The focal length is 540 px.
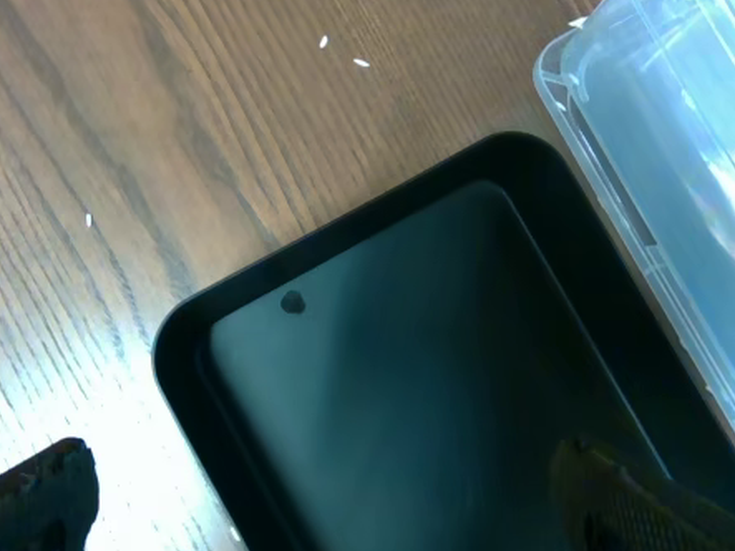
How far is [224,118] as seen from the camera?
257mm

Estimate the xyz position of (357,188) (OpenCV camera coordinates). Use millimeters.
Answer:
(-5, -42, 263)

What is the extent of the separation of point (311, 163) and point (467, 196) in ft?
0.25

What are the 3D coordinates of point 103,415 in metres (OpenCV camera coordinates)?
(-0.121, 0.064, 0.236)

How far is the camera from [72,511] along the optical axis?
8.6cm

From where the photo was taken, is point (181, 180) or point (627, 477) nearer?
point (627, 477)

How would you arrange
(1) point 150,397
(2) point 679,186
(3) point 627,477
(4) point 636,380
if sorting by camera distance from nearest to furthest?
(3) point 627,477 < (1) point 150,397 < (4) point 636,380 < (2) point 679,186

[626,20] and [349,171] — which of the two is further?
[626,20]

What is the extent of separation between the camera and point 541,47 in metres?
0.28

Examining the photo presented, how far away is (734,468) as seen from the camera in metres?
0.25

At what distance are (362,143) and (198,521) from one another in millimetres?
194

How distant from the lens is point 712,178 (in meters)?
0.29

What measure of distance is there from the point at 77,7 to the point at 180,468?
8.97 inches

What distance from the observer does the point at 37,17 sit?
248 mm

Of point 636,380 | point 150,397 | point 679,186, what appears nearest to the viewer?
point 150,397

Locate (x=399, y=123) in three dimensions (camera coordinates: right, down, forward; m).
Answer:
(0.015, -0.075, 0.270)

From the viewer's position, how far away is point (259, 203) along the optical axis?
25.5cm

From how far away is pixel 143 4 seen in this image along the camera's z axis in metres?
0.26

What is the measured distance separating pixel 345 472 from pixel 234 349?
0.08m

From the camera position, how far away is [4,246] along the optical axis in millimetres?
236

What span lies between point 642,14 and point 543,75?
0.06 m

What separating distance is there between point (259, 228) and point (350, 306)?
0.06 m

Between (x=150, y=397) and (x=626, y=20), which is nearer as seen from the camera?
(x=150, y=397)
